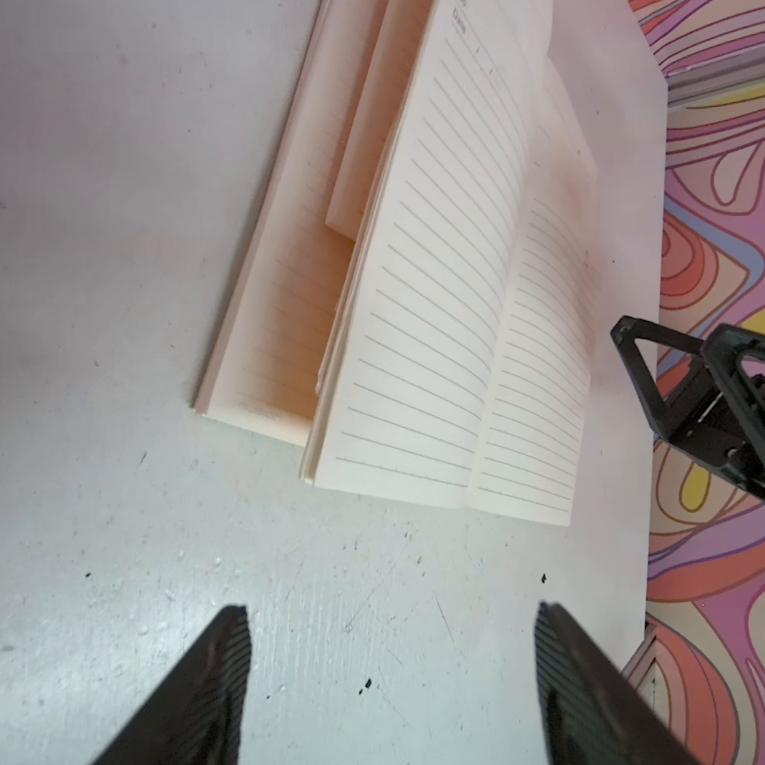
Q: An arrow drawn on the photo from the notebook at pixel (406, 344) to the lined page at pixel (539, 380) points which way horizontally, left or right?
A: right
Q: Which way, left or right in the image, would the notebook be shoved if the lined page were pushed straight into it?
A: left
Q: Suppose a leash fixed at the camera lets a toy go as far as the notebook at most. Could the toy get to the lined page?
A: no
